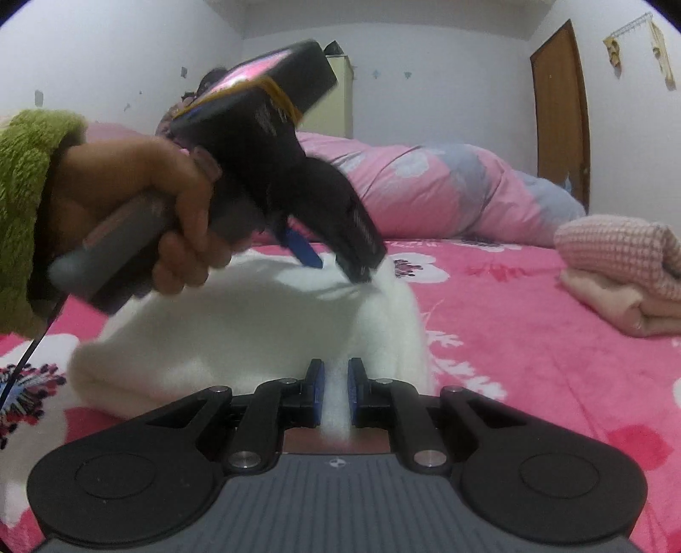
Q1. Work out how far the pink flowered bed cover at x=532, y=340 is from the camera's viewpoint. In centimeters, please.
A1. 25.3 cm

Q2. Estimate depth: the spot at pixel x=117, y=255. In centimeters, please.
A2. 12.2 cm

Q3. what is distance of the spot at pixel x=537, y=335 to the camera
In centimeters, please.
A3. 26.3 cm

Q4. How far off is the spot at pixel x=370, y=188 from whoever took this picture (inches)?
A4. 26.6 in

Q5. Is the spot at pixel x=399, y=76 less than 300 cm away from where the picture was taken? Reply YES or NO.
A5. YES

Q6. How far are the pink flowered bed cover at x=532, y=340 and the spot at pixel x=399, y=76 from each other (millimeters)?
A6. 2609 mm

